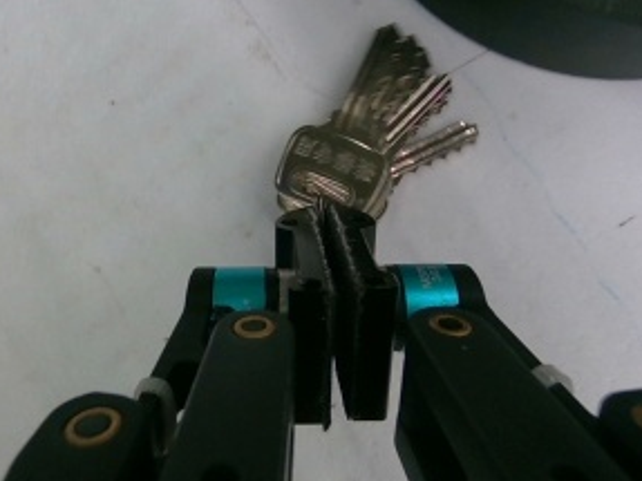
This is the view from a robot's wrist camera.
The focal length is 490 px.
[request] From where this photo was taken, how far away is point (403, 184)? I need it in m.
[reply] 0.127
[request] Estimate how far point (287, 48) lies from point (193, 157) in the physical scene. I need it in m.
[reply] 0.038
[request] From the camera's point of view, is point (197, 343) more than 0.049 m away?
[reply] yes
